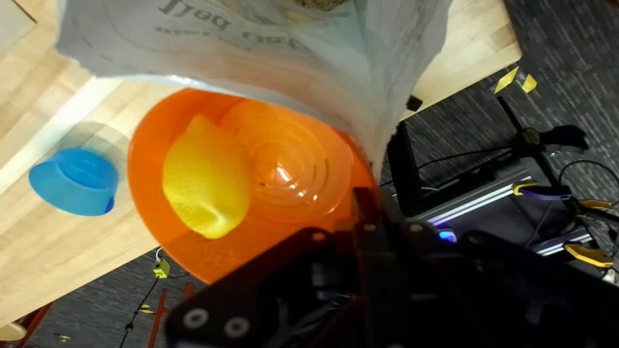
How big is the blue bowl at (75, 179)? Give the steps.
Physical size: about 12.8 cm
Edges: (29, 172), (116, 188)
Apparent size = sqrt((116 - 29)^2 + (188 - 172)^2) = 88 px
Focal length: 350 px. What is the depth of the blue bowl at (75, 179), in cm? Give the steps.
Distance from the camera = focal length * physical size / apparent size = 350 * 12.8 / 88 = 50.9 cm
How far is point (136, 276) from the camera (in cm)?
223.5
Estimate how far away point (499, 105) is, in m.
1.45
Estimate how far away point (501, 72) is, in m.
1.34
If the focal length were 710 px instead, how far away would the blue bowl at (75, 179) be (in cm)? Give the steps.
Distance from the camera = focal length * physical size / apparent size = 710 * 12.8 / 88 = 103.3 cm
